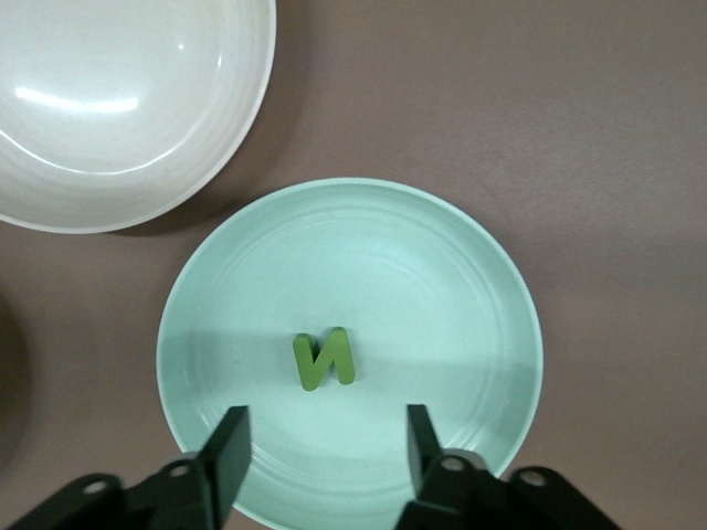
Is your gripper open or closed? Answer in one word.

Open

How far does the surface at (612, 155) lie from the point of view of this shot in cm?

23.0

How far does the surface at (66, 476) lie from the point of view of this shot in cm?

26.2

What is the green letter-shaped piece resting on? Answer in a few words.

On the mint green plate

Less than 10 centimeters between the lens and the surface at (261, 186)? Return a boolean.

false

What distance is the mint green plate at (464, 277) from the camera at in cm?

23.0

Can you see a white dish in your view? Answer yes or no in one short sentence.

Yes, there is a white dish in view.

